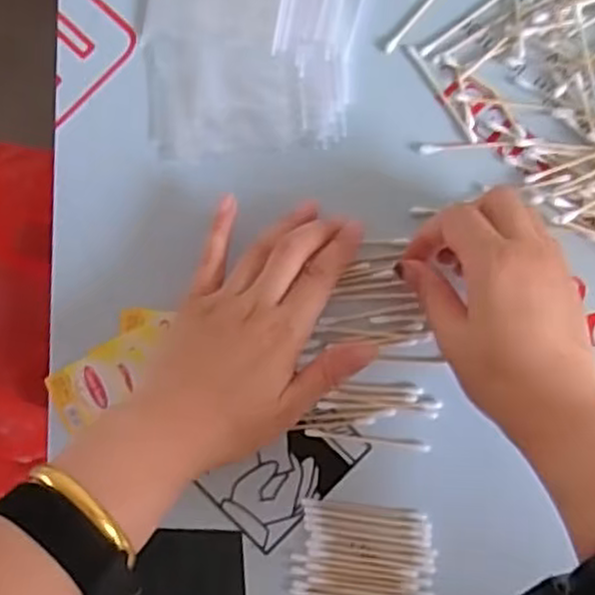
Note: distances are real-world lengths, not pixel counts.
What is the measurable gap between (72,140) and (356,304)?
0.210 meters

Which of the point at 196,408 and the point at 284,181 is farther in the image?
the point at 284,181

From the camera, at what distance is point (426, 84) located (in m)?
0.455

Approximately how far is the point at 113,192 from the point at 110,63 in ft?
0.290

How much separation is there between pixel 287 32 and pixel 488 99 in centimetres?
13.1

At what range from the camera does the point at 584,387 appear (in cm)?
32.7

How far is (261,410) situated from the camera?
373 mm

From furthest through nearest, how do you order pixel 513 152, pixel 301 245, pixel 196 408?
pixel 513 152 > pixel 301 245 > pixel 196 408

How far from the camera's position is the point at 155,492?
338mm

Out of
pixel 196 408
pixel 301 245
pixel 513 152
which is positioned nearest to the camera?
pixel 196 408

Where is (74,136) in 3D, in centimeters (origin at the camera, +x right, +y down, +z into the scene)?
(-14.4, -10.4, 46.1)

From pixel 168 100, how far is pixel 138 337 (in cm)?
15.3

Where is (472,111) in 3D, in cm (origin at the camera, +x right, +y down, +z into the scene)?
(10.7, -11.4, 45.2)

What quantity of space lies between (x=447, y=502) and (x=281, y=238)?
0.188 m

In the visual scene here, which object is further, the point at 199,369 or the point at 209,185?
the point at 209,185

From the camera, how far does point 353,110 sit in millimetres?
455

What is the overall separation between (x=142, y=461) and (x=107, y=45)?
0.282 m

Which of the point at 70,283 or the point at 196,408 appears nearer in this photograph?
the point at 196,408

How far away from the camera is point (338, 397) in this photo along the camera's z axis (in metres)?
0.432

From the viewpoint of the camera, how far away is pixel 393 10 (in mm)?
464

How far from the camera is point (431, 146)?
44.7cm

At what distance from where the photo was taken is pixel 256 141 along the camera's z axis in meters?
0.454

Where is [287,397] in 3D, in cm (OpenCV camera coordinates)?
(-0.5, 5.3, 38.0)
